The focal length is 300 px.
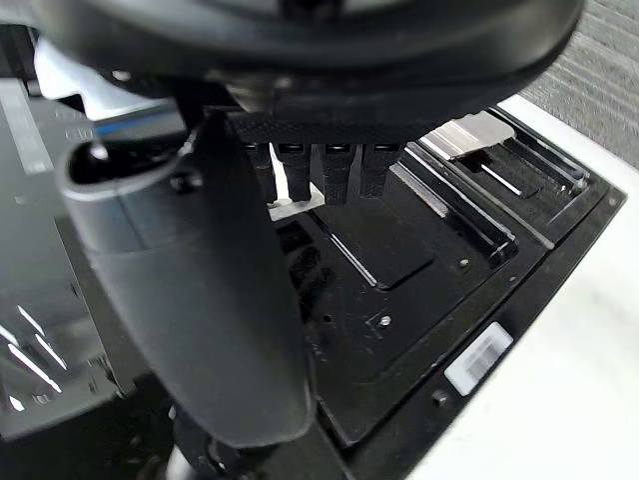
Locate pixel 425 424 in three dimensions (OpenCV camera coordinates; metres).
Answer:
(0.044, 0.078, 0.130)

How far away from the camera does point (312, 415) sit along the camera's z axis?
0.275 ft

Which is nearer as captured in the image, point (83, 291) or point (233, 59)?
point (233, 59)

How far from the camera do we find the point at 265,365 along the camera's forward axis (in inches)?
2.61

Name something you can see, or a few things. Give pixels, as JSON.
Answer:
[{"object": "half-open dishwasher door", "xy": [400, 259]}]

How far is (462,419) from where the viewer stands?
135mm

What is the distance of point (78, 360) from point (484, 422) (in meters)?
0.200

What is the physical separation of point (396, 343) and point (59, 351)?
0.173 metres

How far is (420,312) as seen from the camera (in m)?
0.162

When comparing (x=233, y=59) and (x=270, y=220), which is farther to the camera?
(x=270, y=220)

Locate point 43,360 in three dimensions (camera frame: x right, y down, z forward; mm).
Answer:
(-142, 59, 151)

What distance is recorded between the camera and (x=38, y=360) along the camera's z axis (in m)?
0.150

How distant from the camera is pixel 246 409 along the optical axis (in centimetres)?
7.0

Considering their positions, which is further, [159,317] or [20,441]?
[20,441]

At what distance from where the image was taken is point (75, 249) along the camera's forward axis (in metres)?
0.157

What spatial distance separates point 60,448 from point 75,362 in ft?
0.140

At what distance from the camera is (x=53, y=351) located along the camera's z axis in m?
0.155

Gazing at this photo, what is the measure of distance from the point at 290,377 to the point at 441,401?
0.097m
